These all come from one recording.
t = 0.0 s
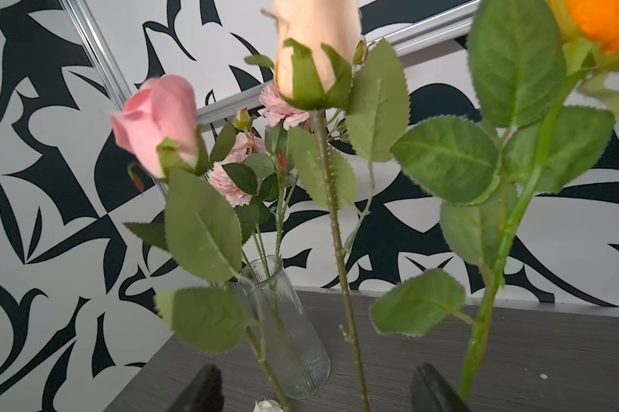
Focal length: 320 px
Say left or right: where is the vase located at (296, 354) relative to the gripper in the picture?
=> left
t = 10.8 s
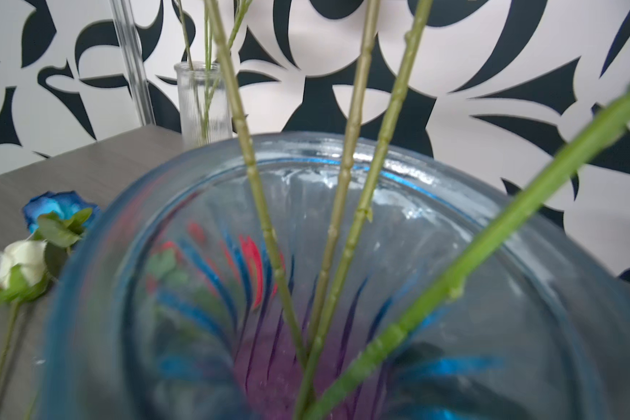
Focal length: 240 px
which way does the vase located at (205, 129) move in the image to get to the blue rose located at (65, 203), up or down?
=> down
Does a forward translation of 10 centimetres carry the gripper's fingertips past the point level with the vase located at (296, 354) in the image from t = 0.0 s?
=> Nope.
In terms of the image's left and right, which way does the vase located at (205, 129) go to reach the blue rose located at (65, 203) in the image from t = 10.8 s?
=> left
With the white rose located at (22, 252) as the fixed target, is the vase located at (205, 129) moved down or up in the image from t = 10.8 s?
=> down
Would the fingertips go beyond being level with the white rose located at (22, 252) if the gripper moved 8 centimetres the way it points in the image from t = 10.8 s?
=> Nope.
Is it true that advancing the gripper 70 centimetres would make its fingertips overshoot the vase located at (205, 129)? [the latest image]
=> Yep.
